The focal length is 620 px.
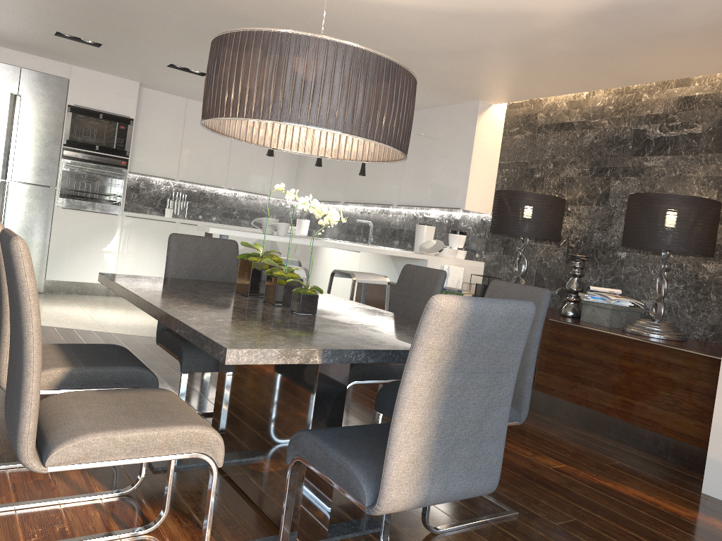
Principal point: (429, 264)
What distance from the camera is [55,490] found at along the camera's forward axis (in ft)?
7.46

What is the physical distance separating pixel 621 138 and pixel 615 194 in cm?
45

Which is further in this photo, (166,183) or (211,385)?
(166,183)

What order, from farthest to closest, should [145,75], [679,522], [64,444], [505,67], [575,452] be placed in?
[145,75], [505,67], [575,452], [679,522], [64,444]

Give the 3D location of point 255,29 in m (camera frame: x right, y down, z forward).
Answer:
(-0.58, -0.79, 2.07)

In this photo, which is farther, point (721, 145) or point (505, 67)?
point (505, 67)

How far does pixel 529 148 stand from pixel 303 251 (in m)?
3.20

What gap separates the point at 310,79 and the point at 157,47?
13.8 ft

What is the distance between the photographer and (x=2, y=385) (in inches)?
80.3

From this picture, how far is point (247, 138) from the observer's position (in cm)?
260

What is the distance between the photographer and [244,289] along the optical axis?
263 cm

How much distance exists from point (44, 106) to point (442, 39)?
478 cm

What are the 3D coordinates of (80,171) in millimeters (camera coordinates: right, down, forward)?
(-3851, -1027, 6856)

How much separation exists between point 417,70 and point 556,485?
346cm

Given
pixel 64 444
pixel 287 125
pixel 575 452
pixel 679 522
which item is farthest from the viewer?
pixel 575 452

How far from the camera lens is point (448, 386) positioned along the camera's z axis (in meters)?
1.55

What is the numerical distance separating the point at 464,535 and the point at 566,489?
0.82m

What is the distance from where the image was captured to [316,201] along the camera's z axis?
2.56m

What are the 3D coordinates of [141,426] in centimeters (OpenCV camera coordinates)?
(-77, 43, 166)

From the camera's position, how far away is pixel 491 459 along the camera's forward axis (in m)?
1.69

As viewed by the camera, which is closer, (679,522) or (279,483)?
(279,483)

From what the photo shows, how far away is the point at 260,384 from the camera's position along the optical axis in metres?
2.42

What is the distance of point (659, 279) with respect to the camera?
4.24 meters
